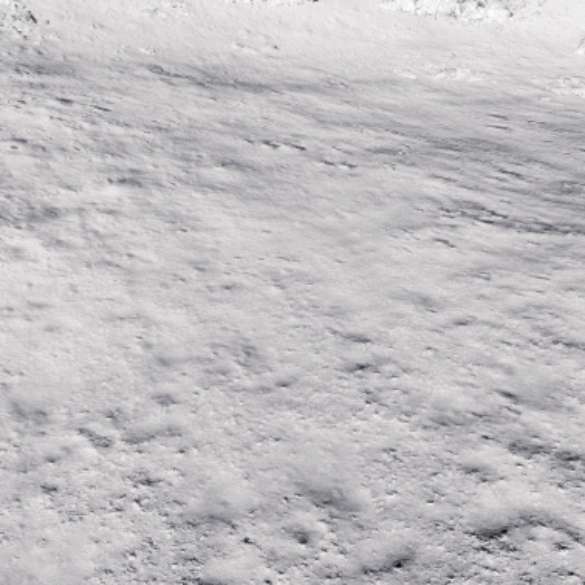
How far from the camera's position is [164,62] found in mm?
35930

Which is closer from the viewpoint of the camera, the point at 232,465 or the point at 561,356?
the point at 232,465

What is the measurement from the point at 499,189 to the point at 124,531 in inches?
645

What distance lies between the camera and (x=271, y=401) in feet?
30.2

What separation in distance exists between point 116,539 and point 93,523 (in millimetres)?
507

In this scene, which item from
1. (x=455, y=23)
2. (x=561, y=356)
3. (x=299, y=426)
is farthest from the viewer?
(x=455, y=23)

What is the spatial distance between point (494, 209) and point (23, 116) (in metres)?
20.3

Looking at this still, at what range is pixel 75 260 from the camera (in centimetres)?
1423

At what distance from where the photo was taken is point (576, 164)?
21.1 meters

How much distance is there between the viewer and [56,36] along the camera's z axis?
36.8 meters

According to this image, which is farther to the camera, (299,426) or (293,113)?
(293,113)

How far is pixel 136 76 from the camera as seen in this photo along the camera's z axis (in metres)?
31.9

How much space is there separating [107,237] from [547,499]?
13.3 metres

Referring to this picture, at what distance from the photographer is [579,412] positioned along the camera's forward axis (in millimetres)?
8189

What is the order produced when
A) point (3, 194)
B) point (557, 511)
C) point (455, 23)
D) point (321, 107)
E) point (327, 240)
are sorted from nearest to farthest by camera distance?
point (557, 511) < point (327, 240) < point (3, 194) < point (321, 107) < point (455, 23)

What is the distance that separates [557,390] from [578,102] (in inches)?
1283

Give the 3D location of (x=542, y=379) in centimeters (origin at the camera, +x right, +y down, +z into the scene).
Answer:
(473, 167, 898)

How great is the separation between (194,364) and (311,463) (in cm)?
369

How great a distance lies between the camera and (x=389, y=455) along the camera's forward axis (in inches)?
309

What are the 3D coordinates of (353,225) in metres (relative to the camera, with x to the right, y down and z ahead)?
(1.96, -2.04, 15.69)

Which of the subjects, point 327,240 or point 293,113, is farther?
point 293,113

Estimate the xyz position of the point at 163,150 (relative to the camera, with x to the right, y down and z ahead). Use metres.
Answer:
(-5.16, -5.61, 20.99)

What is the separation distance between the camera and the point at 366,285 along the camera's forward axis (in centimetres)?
1263
